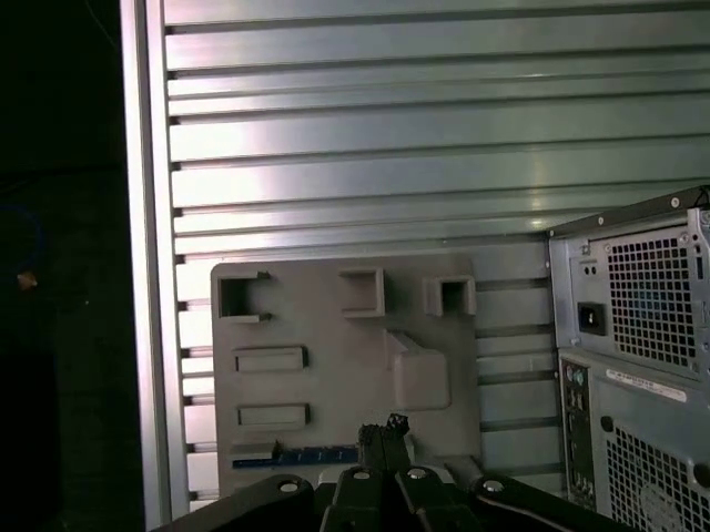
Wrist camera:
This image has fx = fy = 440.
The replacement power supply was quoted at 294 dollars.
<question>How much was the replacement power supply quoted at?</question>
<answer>It was quoted at 294 dollars.</answer>
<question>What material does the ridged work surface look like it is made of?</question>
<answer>Metal</answer>
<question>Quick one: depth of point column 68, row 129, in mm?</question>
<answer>1191</answer>
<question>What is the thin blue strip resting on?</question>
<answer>The blue strip is resting on a grey moulded fixture.</answer>
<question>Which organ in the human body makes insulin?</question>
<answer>The pancreas</answer>
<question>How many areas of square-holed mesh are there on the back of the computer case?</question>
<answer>There are two areas of mesh.</answer>
